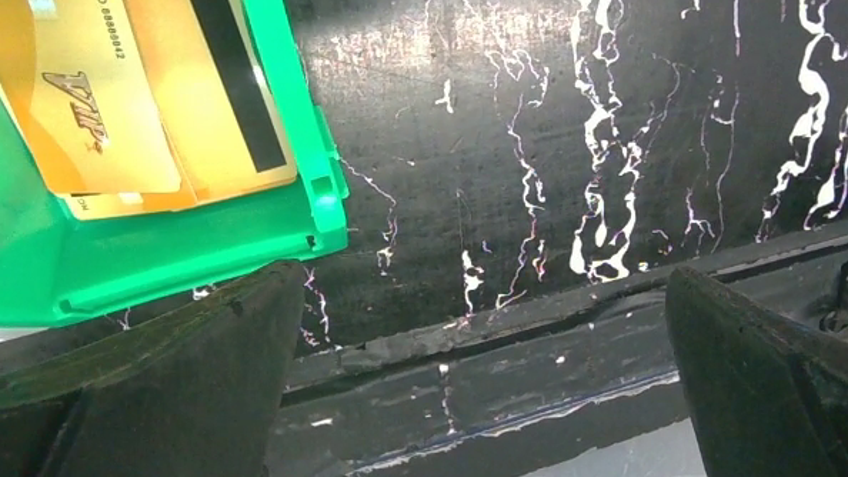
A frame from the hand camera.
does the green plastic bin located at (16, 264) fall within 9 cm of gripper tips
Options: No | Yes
No
